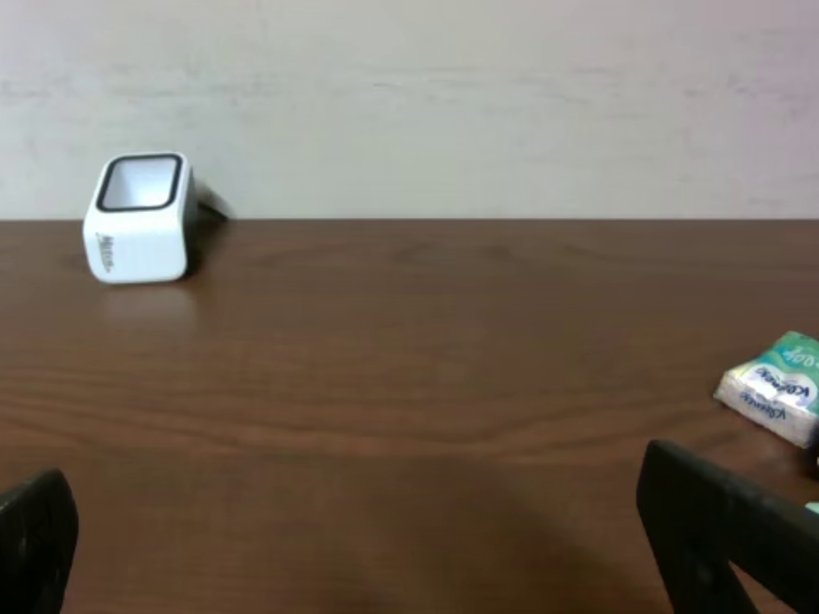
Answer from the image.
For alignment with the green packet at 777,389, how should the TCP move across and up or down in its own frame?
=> Go 25.1 centimeters right and 10.5 centimeters down.
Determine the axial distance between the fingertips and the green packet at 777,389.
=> 19.8 centimeters or so.
